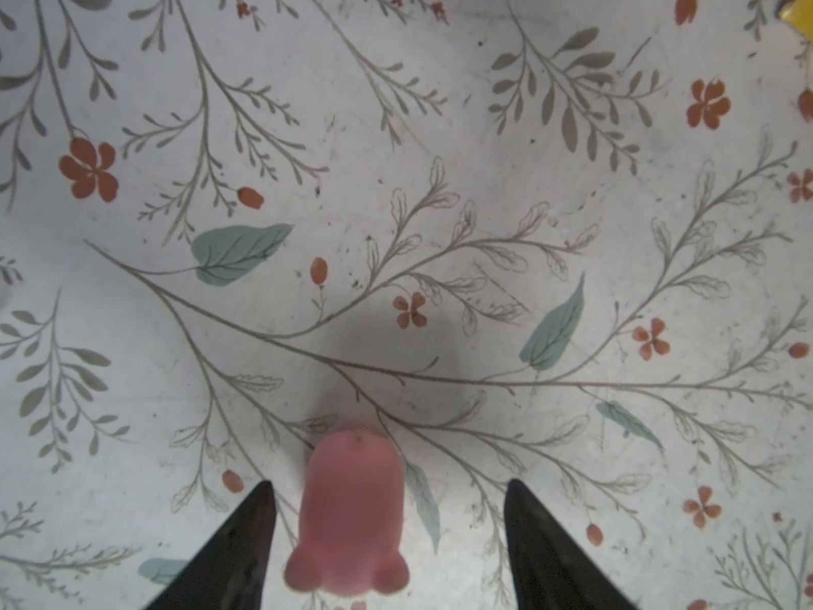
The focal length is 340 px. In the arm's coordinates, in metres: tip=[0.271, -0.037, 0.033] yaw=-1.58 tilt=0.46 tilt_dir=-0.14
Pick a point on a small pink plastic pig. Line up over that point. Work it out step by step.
Small pink plastic pig: pixel (345, 557)
Spot straight below the gripper: (385, 495)
Offset right in the picture: about -0.011 m
Offset up in the picture: about -0.014 m
Picture right, in the arm's axes = (cos(yaw), sin(yaw)) = (cos(-1.58), sin(-1.58)) = (-0.009, -1.000)
Picture up, in the arm's axes = (-sin(yaw), cos(yaw)) = (1.000, -0.009)
Move = offset right * picture right + offset up * picture up = -0.011 * (-0.009, -1.000) + (-0.014) * (1.000, -0.009) = (-0.014, 0.011) m
Target = tip + move = (0.271, -0.037) + (-0.014, 0.011) = (0.257, -0.026) m
Length of the move = sqrt((-0.014)^2 + 0.011^2) = 0.018 m
Already lined up (within 0.02 m)? 0.018 < 0.02, so yes
